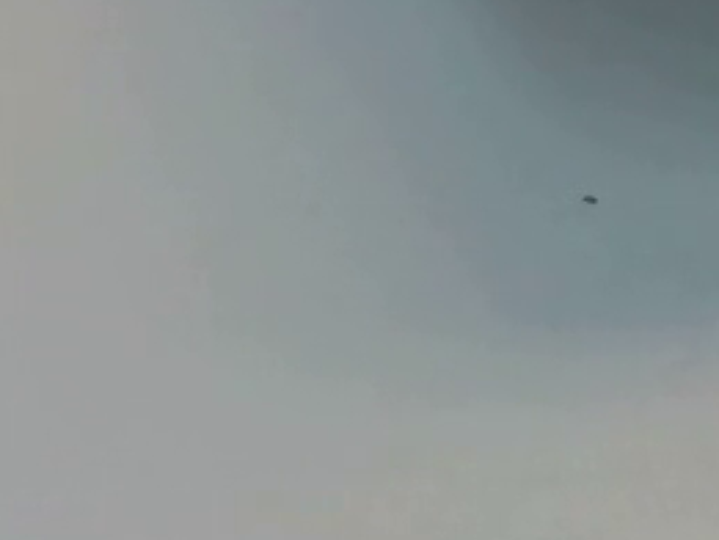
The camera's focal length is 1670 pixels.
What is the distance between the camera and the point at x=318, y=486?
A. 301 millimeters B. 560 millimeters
A
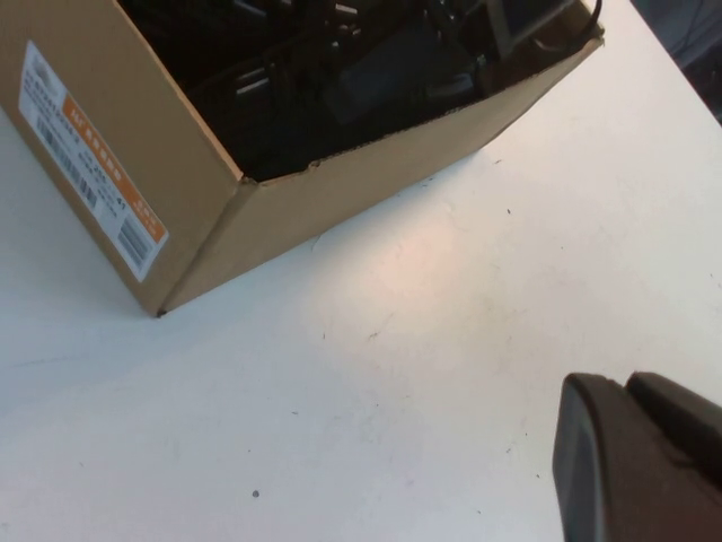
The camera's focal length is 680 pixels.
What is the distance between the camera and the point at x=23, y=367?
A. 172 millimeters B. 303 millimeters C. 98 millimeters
B
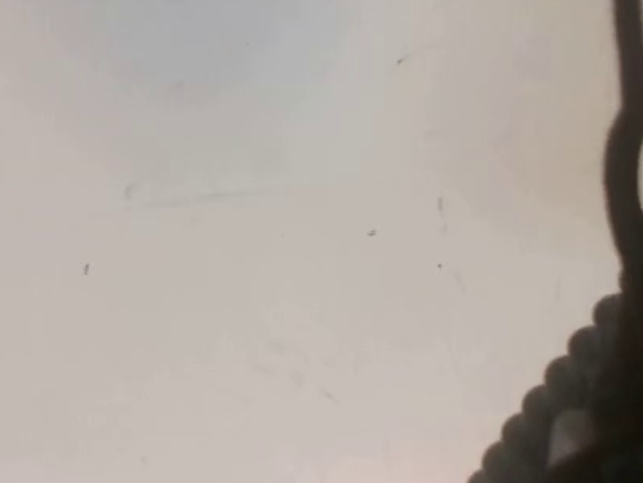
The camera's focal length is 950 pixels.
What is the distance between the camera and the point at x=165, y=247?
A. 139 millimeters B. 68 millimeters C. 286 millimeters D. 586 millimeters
C
